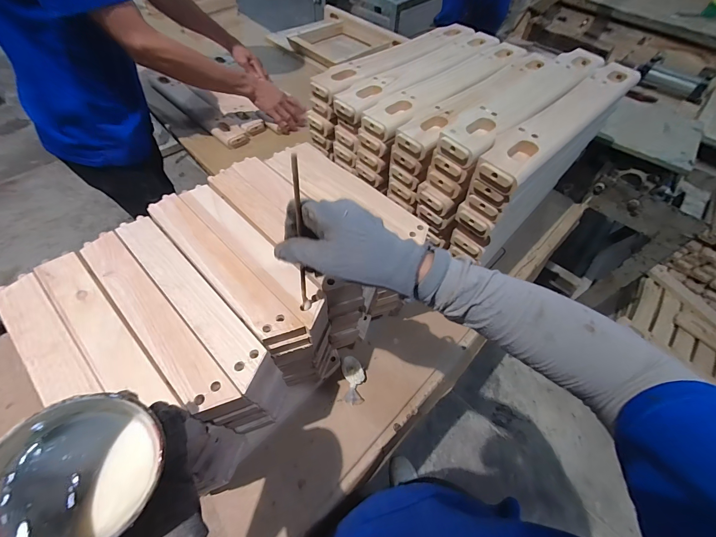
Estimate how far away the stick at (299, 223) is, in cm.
29.1
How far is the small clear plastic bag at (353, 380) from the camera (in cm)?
53.5
